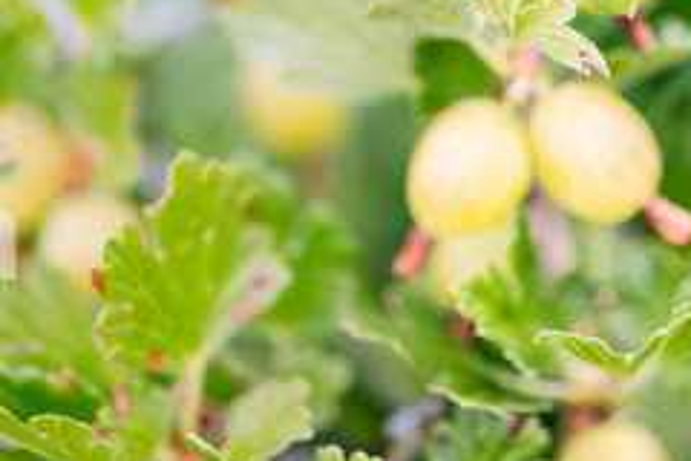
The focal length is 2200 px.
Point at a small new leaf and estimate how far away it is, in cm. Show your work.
Location: (188, 272)
Edges: (133, 367), (243, 174)
Size in the image = √((243 − 133)² + (367 − 174)²) = 222 px
Actual size ≈ 3.2 cm
Depth = focal length × actual size ÷ size in the image = 2200 × 3.2 ÷ 222 = 31.7 cm
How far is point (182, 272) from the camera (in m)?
0.316
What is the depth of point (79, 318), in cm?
33.2
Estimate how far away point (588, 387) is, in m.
0.322
